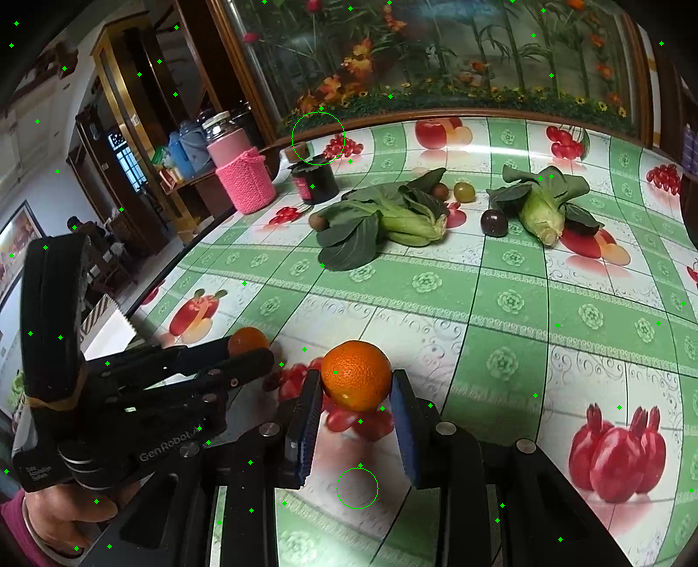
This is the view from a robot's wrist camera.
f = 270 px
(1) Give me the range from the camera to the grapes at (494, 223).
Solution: 21.1cm
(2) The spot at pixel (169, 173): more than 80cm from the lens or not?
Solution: yes
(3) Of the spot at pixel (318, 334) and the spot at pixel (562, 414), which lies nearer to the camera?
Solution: the spot at pixel (562, 414)
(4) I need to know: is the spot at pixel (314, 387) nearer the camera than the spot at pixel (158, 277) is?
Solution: yes
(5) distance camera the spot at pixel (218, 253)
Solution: 35.8cm
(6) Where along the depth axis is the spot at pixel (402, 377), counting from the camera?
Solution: 11.1cm
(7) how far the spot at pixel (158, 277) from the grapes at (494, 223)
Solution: 47.8cm
